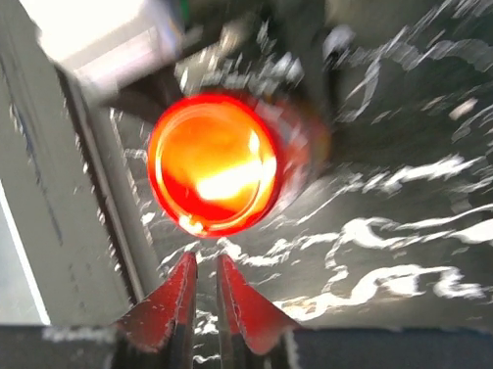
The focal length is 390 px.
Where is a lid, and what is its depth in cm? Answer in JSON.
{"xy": [214, 177], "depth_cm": 17.5}
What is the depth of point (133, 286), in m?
0.379
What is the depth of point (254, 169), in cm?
16.4
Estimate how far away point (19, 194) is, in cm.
40.3
